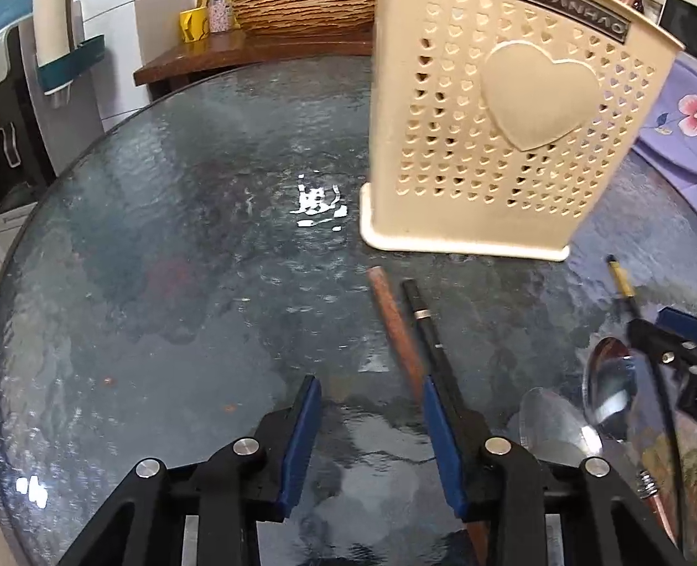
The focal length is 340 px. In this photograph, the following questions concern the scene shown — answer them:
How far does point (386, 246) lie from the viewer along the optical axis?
18.1cm

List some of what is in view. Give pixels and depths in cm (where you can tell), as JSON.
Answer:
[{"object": "woven basket", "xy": [303, 6], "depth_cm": 53.2}, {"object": "cream perforated utensil holder", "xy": [508, 134], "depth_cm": 12.4}, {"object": "black chopstick", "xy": [430, 338], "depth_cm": 14.5}, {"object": "round glass table", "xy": [154, 266]}, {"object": "brown chopstick", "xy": [395, 327], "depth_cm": 15.0}]

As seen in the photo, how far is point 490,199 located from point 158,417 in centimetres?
18.7

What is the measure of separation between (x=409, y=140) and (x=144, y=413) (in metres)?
0.17

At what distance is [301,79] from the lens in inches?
15.34

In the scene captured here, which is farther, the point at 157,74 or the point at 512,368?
the point at 157,74

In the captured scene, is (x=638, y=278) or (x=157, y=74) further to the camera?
(x=157, y=74)

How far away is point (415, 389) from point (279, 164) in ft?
0.62

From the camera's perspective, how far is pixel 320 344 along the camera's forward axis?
0.15 meters

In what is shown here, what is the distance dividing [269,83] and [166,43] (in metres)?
0.63

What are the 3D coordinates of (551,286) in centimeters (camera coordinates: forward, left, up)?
(17.4, -11.9, -0.1)

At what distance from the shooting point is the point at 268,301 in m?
0.16

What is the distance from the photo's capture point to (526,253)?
181mm

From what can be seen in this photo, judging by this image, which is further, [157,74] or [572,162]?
[157,74]

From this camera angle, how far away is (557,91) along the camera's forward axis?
0.337ft

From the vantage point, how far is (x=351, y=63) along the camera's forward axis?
455mm

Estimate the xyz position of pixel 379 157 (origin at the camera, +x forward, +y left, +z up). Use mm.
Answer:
(144, -13, 56)

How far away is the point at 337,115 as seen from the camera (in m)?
0.31
